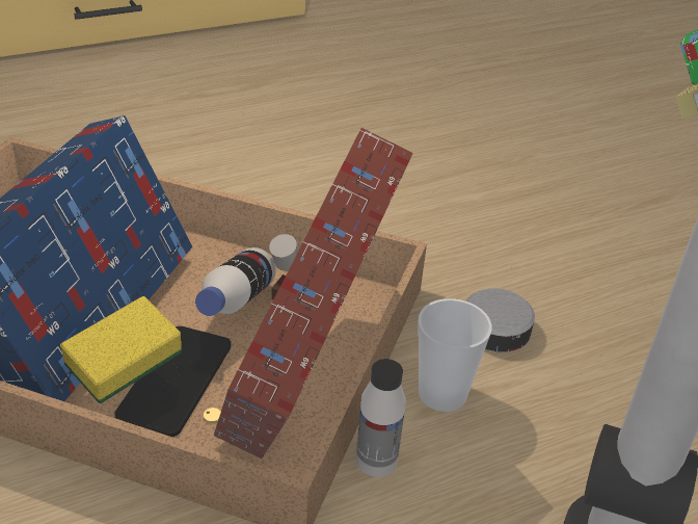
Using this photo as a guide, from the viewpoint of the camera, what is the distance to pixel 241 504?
85.8cm

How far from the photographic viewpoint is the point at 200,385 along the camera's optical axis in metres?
0.990

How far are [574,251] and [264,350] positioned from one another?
0.619 meters

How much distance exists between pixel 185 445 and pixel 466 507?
0.285m

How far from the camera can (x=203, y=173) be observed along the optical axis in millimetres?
1340

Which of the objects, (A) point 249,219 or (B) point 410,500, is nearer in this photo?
(B) point 410,500

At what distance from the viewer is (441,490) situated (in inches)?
35.88

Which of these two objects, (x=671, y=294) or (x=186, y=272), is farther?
(x=186, y=272)

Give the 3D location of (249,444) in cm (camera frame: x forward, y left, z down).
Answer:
(88.9, 9.8, 18.0)

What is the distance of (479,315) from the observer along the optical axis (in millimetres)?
970

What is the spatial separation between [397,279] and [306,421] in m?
0.256

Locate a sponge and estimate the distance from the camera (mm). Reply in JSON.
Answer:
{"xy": [122, 348], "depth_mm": 922}

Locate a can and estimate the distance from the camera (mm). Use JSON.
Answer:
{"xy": [505, 318], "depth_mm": 1069}

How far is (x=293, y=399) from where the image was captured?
75.3 centimetres

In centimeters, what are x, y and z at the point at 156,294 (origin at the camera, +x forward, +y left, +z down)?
(111.5, 23.8, 4.0)

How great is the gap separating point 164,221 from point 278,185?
255 mm

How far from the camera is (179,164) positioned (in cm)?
135.4

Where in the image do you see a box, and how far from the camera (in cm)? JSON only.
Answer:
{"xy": [311, 295], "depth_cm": 79.0}

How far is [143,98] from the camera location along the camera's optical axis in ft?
4.944

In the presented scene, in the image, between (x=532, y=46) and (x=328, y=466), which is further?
(x=532, y=46)
